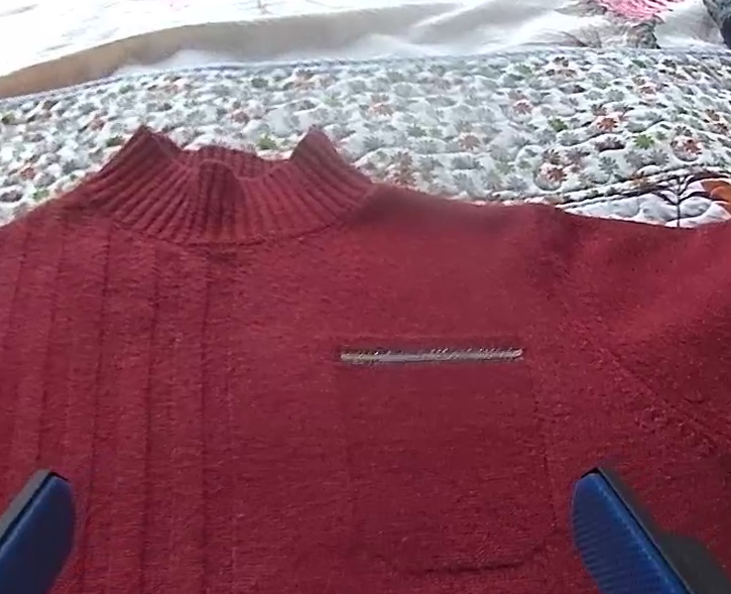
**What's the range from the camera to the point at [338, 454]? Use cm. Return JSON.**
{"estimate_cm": 25}

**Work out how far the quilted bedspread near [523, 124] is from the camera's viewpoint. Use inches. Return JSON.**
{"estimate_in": 16}

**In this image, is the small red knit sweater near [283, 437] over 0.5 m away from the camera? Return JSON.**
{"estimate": false}

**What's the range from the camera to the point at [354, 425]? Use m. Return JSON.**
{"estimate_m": 0.26}

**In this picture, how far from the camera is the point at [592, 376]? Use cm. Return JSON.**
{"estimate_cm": 28}

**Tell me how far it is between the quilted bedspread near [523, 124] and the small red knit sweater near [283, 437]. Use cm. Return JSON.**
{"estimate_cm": 28}

